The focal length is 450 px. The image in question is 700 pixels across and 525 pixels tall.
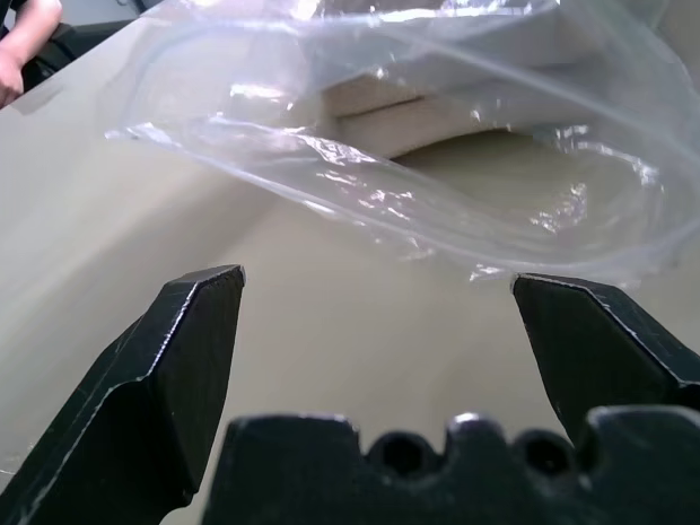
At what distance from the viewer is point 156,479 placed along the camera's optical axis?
0.063m

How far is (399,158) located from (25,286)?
0.706 ft

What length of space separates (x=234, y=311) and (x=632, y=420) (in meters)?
0.073

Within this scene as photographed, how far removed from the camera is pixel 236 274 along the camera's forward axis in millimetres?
95

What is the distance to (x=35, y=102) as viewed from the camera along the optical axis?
0.518 meters

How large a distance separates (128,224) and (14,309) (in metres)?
0.073

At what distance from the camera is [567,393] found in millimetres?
83

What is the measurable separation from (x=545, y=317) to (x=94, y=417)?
0.260 ft

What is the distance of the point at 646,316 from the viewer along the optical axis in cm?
7.0

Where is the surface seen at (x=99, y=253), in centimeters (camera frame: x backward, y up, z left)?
(-24.4, 0.5, 13.9)

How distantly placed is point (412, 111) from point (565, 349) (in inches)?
5.22

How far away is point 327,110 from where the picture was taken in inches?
7.87

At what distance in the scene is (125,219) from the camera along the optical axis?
0.256 meters

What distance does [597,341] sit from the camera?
2.86 inches

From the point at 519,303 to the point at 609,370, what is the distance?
1.25 inches

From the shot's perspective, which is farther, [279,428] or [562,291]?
[562,291]

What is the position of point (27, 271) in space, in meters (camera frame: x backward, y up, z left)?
(-0.250, -0.005, 0.184)

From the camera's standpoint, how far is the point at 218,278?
8.4 cm

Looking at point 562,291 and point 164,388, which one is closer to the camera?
point 164,388

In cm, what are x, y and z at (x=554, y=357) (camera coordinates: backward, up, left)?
(-8.7, -1.9, -4.0)
